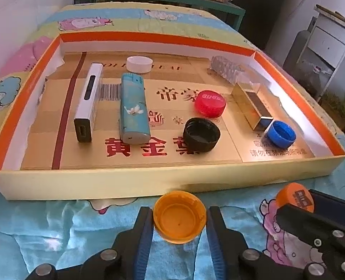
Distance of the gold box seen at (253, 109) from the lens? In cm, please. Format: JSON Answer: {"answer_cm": 21.4}
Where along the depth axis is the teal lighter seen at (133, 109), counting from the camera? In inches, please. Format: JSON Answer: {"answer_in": 7.0}
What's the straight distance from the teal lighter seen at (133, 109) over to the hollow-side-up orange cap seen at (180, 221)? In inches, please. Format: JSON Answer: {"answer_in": 3.9}
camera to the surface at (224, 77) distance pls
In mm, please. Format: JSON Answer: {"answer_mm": 277}
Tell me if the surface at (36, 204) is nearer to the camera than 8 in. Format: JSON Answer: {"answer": true}
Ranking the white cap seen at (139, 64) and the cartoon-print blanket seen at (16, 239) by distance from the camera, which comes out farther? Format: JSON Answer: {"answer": "white cap"}
